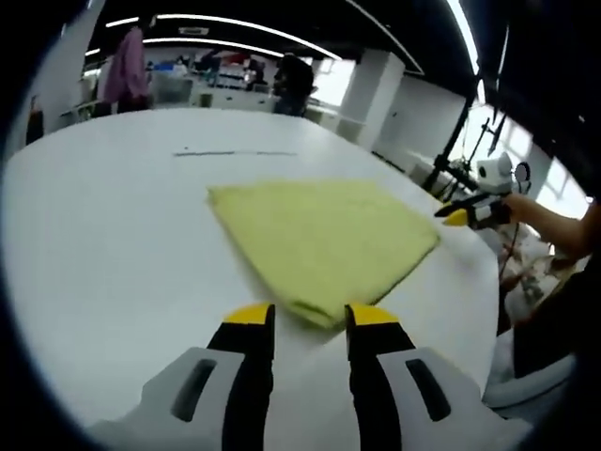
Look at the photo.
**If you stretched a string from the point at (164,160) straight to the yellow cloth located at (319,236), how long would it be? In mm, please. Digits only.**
290

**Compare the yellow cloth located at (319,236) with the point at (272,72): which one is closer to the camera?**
yellow cloth located at (319,236)

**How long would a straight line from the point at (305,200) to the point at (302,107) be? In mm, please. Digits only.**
2201

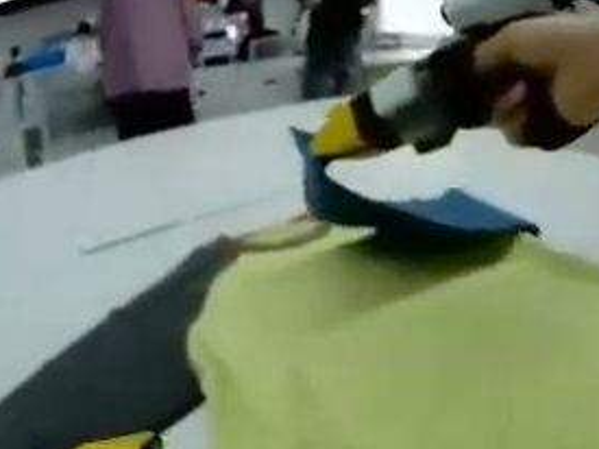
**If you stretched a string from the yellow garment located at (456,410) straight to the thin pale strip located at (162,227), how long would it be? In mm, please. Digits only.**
392

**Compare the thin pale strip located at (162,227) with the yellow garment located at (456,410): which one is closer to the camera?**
yellow garment

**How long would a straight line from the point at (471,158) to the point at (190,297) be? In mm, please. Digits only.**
471

